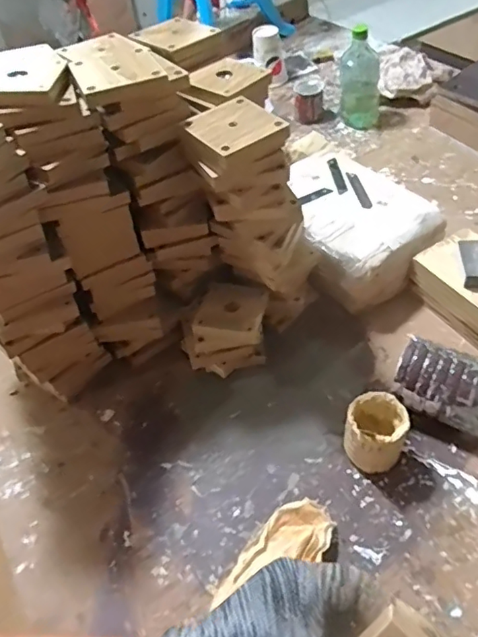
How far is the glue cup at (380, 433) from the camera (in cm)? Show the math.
Edge pixels: (376, 391), (376, 474)
Physical size ≈ 9.5 cm
Size in pixels = 474 - 391 = 83 px
Focal length ≈ 520 px
Depth = focal length · physical size / size in pixels = 520 · 9.5 / 83 = 59.5 cm
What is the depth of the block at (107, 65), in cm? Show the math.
Edge pixels: (71, 75), (159, 55)
Physical size ≈ 9.8 cm
Size in pixels = √((159 - 71)² + (75 - 55)²) = 90 px
Depth = focal length · physical size / size in pixels = 520 · 9.8 / 90 = 56.6 cm
